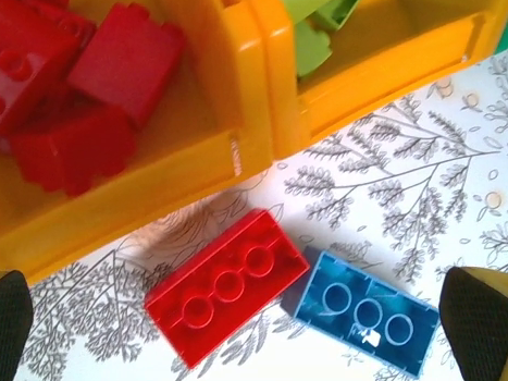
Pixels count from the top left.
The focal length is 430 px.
the blue lego seen at column 337, row 299 long side	6.6 cm
the red lego seen at column 226, row 283 width, estimated	3.3 cm
the red lego seen at column 226, row 283 length estimate	6.2 cm
